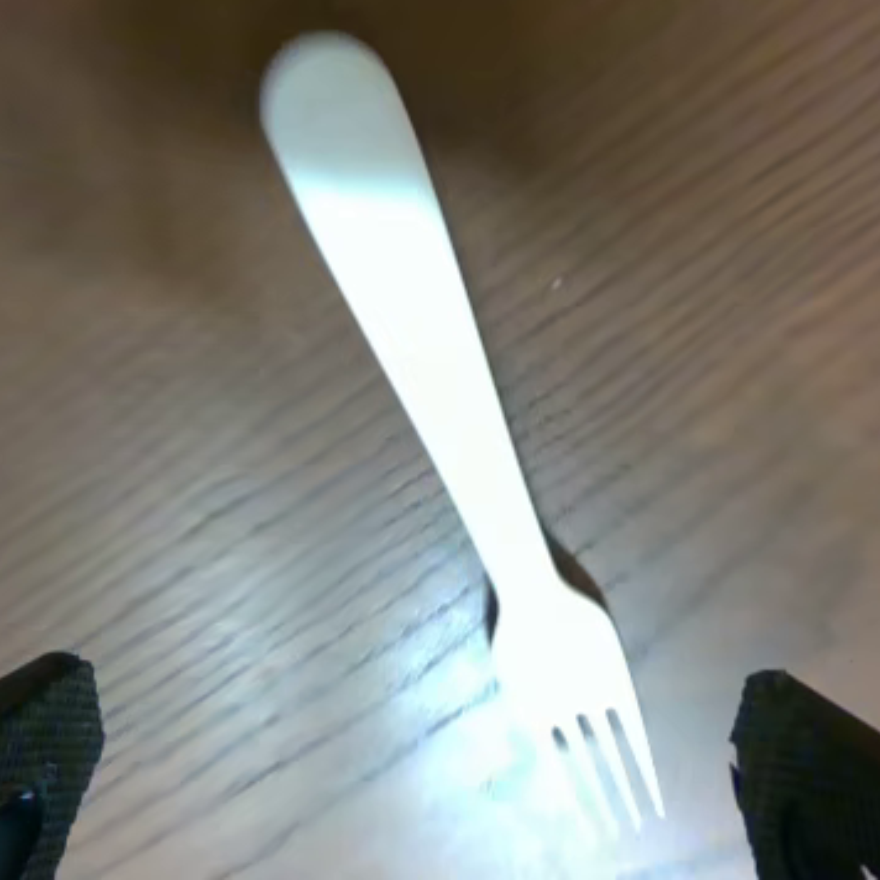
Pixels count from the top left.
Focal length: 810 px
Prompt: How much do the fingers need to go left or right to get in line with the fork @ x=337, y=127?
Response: left: 12 millimetres

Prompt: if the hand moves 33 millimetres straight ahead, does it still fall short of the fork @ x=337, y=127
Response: yes

